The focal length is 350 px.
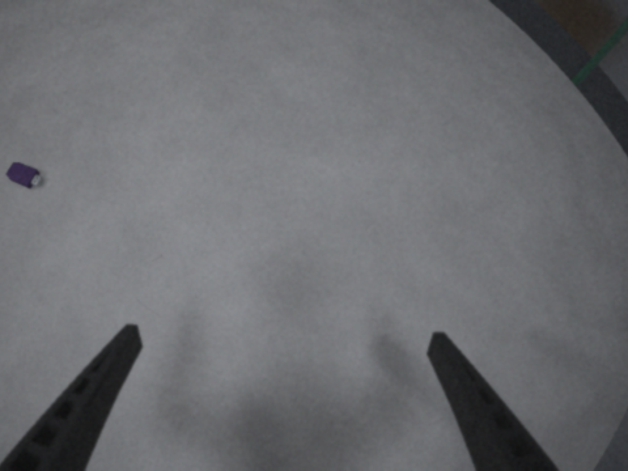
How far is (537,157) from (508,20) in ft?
1.113

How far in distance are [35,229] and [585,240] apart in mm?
489

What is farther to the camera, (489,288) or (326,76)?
(326,76)

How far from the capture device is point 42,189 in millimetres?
194

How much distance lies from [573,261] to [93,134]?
0.437 meters

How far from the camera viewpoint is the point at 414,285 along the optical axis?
0.744 feet

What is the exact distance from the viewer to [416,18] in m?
0.370

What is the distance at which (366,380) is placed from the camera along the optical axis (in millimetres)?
197

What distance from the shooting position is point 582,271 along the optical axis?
272mm

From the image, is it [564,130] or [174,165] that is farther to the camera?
[564,130]

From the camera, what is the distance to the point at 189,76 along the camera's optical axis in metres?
0.257

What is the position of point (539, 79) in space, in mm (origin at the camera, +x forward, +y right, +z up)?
(394, 330, 224)

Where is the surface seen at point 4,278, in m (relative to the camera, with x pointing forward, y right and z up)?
(0.166, -0.207, -0.029)

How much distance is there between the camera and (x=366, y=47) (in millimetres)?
318

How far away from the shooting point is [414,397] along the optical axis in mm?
198

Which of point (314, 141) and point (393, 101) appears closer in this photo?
point (314, 141)

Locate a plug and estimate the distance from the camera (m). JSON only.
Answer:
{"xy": [24, 174], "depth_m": 0.188}

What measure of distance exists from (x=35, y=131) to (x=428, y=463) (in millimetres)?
381
